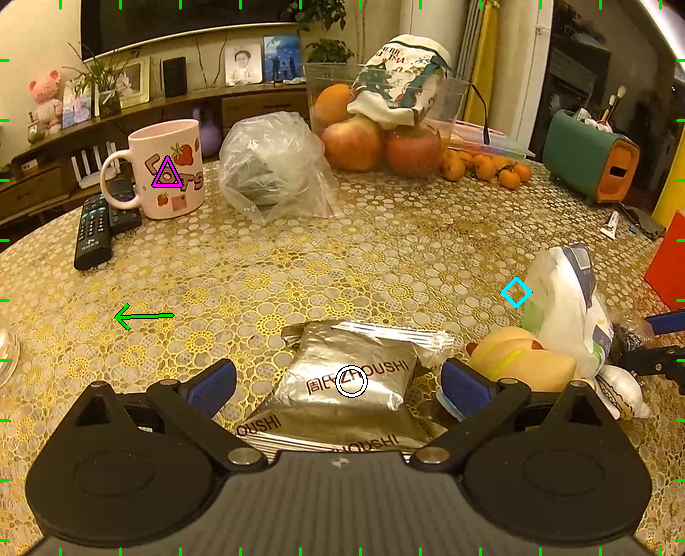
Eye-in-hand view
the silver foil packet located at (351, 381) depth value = 0.127m
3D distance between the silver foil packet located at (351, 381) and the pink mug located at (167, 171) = 0.280m
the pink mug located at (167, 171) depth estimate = 0.278m
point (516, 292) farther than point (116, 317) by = 0.045m
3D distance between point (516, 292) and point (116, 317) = 0.329m
